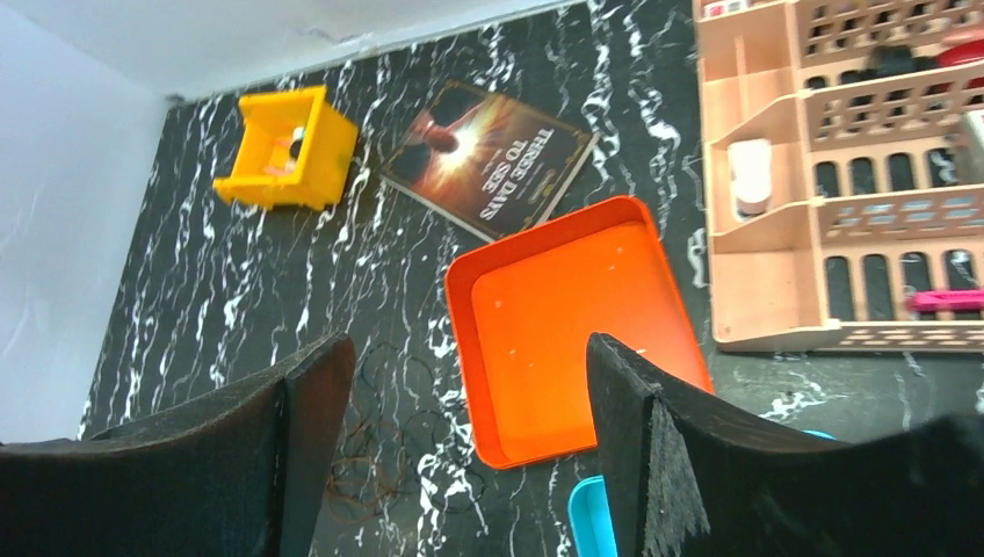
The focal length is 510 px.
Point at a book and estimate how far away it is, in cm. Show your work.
Position in the image: (493, 157)
Edges: (452, 218), (521, 101)
Apparent span = sqrt((521 - 452)^2 + (218 - 101)^2) = 136 px
True span: about 14.7 cm
Depth = focal length * true span / apparent span = 510 * 14.7 / 136 = 55.1 cm
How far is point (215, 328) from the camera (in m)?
0.642
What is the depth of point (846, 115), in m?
0.355
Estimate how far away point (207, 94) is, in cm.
79.8
